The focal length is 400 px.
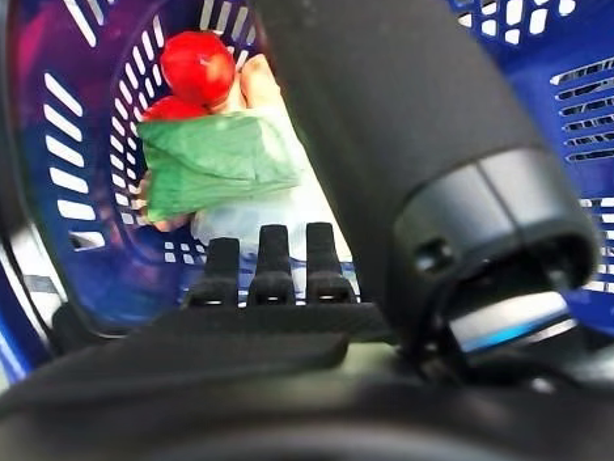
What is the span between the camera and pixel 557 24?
321 mm

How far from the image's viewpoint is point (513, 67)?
37.6 cm

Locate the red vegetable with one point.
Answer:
(198, 67)

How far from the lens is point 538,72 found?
0.360m

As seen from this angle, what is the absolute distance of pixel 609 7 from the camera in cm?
29.2

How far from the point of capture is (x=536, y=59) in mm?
358

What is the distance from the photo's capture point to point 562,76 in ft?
1.126

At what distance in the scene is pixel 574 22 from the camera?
12.38 inches

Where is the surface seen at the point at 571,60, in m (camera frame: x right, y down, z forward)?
(0.234, -0.150, 0.334)

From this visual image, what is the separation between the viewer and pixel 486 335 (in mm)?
54

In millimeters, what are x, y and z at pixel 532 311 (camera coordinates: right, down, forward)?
(30, 11, 54)
